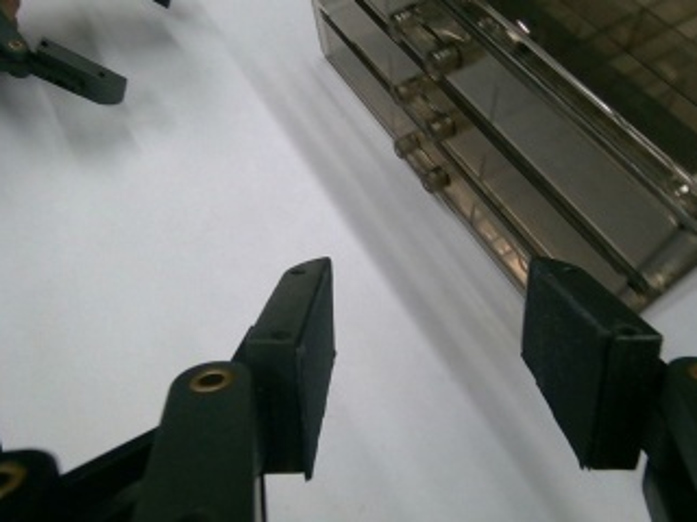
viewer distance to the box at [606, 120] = 11.9 centimeters
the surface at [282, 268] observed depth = 23.6 centimeters
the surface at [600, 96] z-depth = 12.2 centimeters
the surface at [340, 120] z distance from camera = 27.5 centimeters
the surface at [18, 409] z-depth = 22.1 centimeters
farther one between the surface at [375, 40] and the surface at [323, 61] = the surface at [323, 61]
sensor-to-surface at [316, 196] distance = 25.2 centimeters
